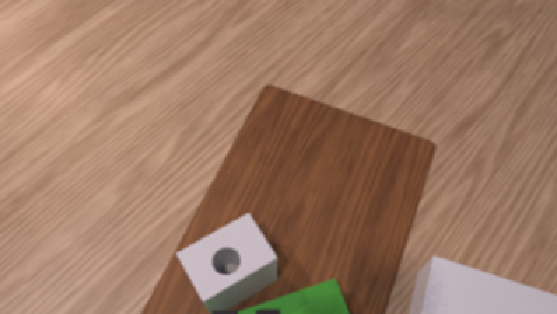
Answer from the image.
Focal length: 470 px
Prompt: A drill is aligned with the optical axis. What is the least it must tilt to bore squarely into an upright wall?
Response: Around 60°

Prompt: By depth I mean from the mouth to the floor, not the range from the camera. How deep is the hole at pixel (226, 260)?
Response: Around 45 mm

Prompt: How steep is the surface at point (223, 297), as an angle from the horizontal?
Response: Around 89°

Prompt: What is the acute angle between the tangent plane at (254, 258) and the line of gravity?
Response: Around 90°

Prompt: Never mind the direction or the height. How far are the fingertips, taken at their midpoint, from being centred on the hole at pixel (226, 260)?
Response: Around 93 mm

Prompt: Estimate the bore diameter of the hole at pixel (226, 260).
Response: Around 23 mm

